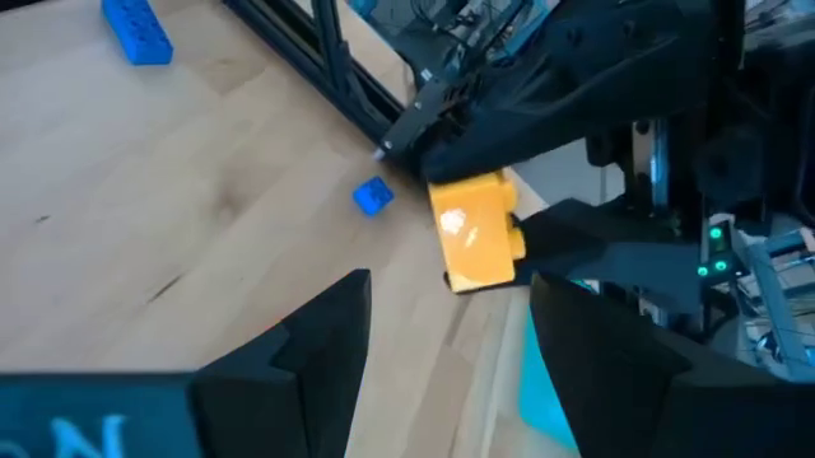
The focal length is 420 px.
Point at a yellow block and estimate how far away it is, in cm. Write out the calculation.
Pixel: (474, 202)
Edges: (470, 178), (491, 284)
Size in the image = sqrt((491 - 470)^2 + (284 - 178)^2) = 108 px
Actual size ≈ 3.4 cm
Depth = focal length * actual size / size in the image = 420 * 3.4 / 108 = 13.2 cm
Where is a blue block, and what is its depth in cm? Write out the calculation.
Pixel: (372, 195)
Edges: (359, 207), (385, 186)
Size in the image = sqrt((385 - 359)^2 + (207 - 186)^2) = 33 px
Actual size ≈ 3.7 cm
Depth = focal length * actual size / size in the image = 420 * 3.7 / 33 = 47.1 cm
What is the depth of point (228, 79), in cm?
42.0
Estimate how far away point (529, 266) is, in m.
0.141
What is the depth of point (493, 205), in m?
0.122
